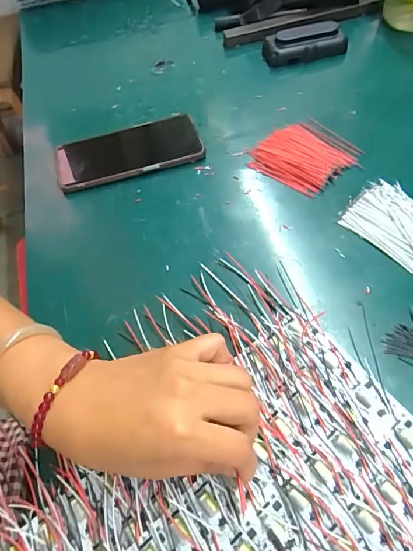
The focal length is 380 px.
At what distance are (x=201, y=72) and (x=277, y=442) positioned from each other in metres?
0.466

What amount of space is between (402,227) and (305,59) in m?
0.284

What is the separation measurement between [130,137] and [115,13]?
0.327 m

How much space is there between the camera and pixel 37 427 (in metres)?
0.218

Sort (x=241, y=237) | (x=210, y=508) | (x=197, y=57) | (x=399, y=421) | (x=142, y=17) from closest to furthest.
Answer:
(x=210, y=508) → (x=399, y=421) → (x=241, y=237) → (x=197, y=57) → (x=142, y=17)

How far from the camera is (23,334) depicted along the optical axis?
0.252m

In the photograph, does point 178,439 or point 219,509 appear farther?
point 219,509

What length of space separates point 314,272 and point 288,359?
8.7 centimetres

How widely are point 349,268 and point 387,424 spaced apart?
132 mm

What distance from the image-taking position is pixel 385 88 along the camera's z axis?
56.3 cm

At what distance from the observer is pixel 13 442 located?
368 millimetres

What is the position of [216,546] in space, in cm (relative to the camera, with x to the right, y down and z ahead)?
(0.6, 16.7, 23.2)

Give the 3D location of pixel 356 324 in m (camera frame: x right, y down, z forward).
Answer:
(0.124, 0.040, 0.311)

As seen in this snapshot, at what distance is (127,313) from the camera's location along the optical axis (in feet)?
1.084

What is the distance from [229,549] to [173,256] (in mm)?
230

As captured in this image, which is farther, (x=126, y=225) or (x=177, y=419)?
(x=126, y=225)

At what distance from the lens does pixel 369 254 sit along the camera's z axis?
1.127 feet

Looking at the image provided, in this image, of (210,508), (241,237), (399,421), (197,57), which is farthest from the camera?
(197,57)

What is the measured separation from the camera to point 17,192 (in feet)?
4.301

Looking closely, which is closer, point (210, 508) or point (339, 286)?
point (210, 508)

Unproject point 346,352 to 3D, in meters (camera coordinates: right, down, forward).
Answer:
(0.111, 0.061, 0.297)

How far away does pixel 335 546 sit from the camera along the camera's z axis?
222 millimetres

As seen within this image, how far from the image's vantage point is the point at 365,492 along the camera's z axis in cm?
23.8
